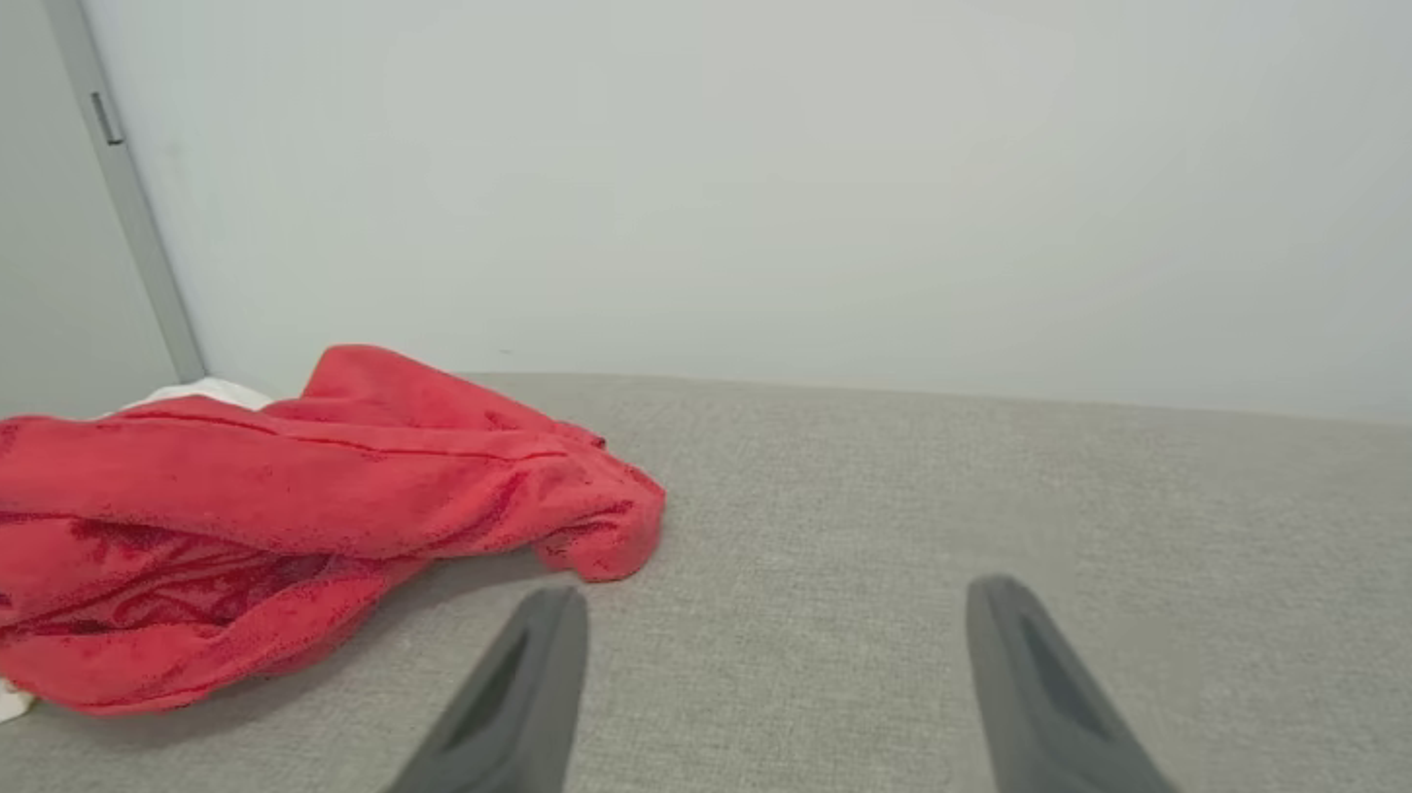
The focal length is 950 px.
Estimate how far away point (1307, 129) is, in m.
0.566
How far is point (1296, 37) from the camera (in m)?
0.544
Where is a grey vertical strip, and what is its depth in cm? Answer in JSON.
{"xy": [148, 253], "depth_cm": 71.0}
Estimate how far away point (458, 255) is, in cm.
69.3
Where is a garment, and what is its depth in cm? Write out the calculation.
Location: (166, 545)
Edges: (246, 410), (286, 669)
Span in pixels = √((286 − 246)² + (669 − 410)²) = 262 px
Actual span ≈ 7.8 cm
Distance from the camera = focal length × actual span ÷ span in pixels = 950 × 7.8 ÷ 262 = 28.3 cm
